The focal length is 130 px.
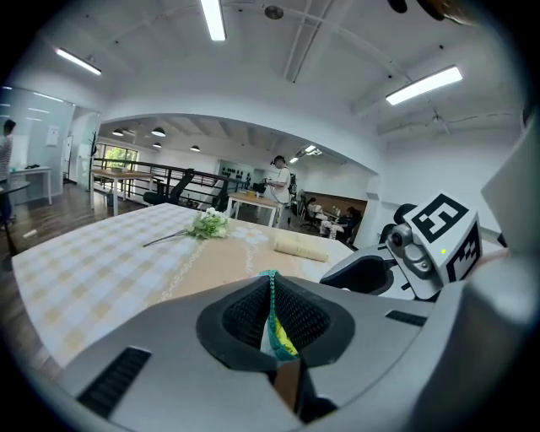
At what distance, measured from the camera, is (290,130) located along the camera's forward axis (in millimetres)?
2350

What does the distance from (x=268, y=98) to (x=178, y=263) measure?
125.89 inches

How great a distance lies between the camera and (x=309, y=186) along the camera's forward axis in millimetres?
5449

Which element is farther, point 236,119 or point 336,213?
point 336,213

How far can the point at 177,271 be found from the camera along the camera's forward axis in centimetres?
24.7

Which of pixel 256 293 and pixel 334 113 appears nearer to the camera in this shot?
pixel 256 293

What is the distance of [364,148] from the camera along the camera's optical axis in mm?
2555

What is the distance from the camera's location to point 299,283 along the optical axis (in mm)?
95

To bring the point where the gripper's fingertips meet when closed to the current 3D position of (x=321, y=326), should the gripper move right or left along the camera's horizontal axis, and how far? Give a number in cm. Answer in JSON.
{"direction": "right", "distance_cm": 1.8}

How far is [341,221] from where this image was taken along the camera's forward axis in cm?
312.2

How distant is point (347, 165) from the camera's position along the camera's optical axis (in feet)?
13.377

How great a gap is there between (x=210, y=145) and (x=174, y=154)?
1570mm

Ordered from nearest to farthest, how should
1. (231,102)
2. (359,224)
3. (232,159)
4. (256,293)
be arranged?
1. (256,293)
2. (231,102)
3. (359,224)
4. (232,159)

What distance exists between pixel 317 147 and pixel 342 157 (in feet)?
2.303

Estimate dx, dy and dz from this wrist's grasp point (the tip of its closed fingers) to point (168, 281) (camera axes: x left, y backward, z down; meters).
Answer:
(0.221, -0.099, 0.087)

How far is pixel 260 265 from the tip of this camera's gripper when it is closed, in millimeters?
285

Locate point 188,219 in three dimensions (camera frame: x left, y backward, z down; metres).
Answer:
(0.390, -0.556, 0.023)

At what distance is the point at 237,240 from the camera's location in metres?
0.492

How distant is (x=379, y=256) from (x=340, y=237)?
3320 millimetres

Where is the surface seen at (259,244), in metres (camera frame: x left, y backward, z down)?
(0.041, -0.518, 0.121)

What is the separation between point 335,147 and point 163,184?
355.5cm

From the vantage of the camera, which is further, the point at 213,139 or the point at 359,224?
the point at 213,139

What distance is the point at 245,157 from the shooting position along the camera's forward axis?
182.19 inches

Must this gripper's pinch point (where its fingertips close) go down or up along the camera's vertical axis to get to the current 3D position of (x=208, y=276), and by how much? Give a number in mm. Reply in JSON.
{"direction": "down", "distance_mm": 92}

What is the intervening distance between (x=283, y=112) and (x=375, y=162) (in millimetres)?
2678

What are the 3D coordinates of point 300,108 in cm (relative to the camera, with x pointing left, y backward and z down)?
(-68.0, -223.9, -231.2)

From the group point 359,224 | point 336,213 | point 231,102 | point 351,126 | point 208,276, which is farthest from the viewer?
point 336,213
